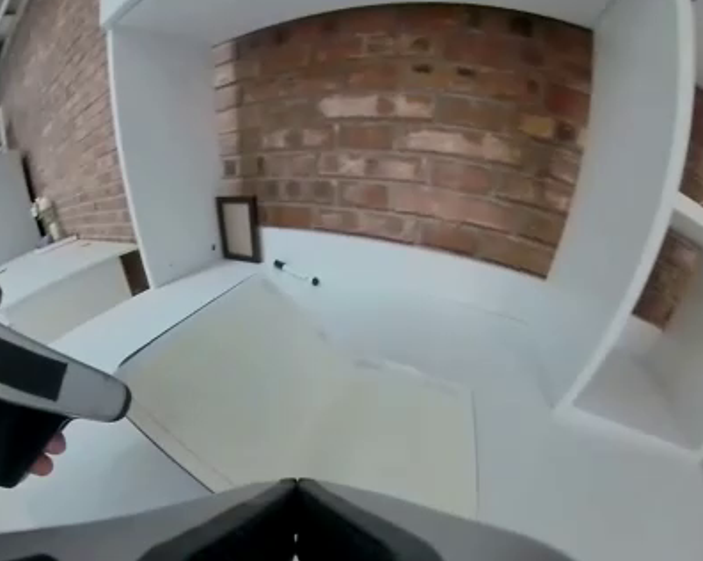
**Question:** Which is the more distant of point <458, 160> and point <103, 435>?
**Answer:** My answer is point <458, 160>.

**Question:** Give me the depth of the notebook @ <309, 393>. Answer in inches.
**Answer:** That's 9.8 inches.

**Question:** Tell me how much more distant point <537, 368> is than point <348, 464>. Answer in inches.
**Answer:** Point <537, 368> sits 6.1 inches further back.

**Question:** Report the depth value at point <410, 174>. Answer in inches.
**Answer:** It's roughly 21.1 inches from the lens.

**Question:** Checking: how far is point <339, 297> from my camera right now in inches?
**Answer:** Estimated at 18.6 inches.

